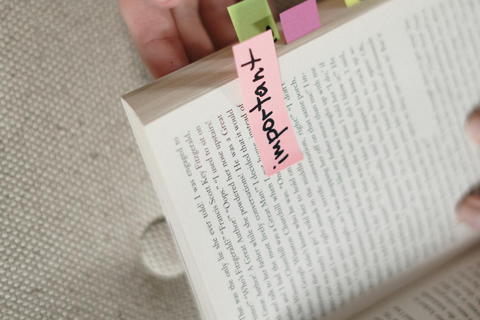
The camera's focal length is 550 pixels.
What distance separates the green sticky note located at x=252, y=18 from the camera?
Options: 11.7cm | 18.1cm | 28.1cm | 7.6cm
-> 18.1cm
